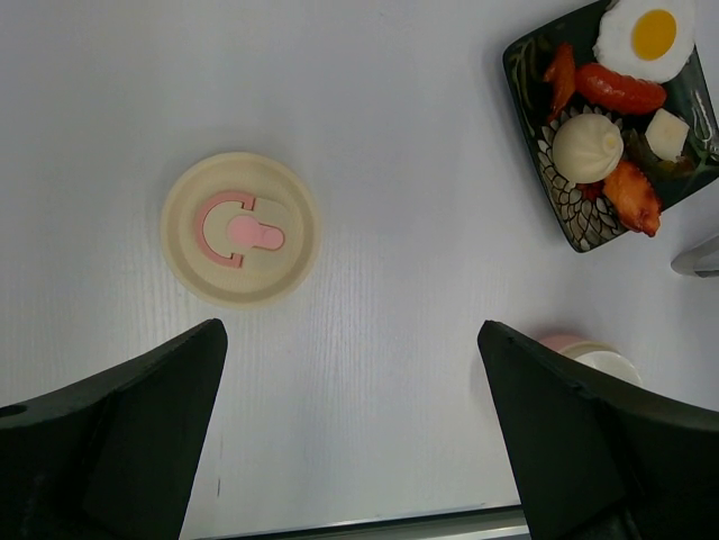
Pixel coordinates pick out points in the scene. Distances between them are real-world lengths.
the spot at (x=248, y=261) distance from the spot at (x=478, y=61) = 25.6 cm.
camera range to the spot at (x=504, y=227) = 39.1 cm.
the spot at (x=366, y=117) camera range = 35.3 cm.
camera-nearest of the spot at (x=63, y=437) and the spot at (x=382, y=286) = The spot at (x=63, y=437).
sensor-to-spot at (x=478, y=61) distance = 37.1 cm.
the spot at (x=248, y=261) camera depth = 32.5 cm.
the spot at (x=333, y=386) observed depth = 36.6 cm.
